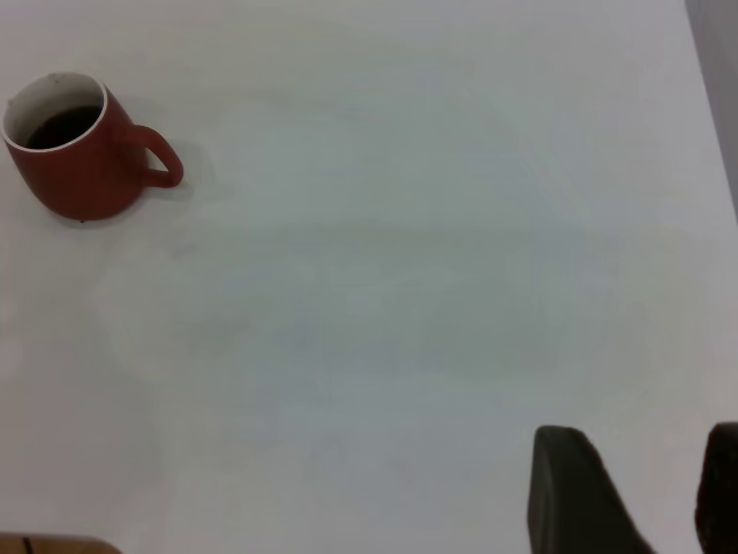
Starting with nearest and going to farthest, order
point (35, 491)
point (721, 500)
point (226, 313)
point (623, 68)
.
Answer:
1. point (721, 500)
2. point (35, 491)
3. point (226, 313)
4. point (623, 68)

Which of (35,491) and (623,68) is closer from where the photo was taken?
(35,491)

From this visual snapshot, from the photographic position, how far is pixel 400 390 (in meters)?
0.49

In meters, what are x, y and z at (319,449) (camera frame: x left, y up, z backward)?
(0.029, -0.112, -0.474)

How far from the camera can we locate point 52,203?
54.1 centimetres

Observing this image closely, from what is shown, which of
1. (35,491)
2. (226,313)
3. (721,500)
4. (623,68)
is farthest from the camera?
(623,68)

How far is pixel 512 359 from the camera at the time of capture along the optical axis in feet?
1.65

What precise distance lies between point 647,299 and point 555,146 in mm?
154

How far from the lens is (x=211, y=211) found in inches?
22.41

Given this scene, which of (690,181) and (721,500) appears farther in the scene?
(690,181)

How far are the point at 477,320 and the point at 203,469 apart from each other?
0.720ft

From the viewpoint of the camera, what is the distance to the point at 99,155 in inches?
20.04

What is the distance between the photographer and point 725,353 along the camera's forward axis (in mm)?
501

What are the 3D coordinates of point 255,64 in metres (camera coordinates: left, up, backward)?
(0.098, 0.201, -0.647)

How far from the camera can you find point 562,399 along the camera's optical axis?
487 mm

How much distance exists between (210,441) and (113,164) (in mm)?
217

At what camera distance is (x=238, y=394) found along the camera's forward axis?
495 millimetres

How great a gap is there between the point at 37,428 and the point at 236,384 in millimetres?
137

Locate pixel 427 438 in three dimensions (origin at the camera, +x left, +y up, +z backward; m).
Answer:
(-0.044, -0.105, -0.476)

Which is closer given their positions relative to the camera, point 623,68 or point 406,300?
point 406,300

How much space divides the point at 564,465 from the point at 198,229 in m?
0.49

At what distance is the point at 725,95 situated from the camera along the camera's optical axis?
2.269 feet

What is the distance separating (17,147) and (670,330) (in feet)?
1.57
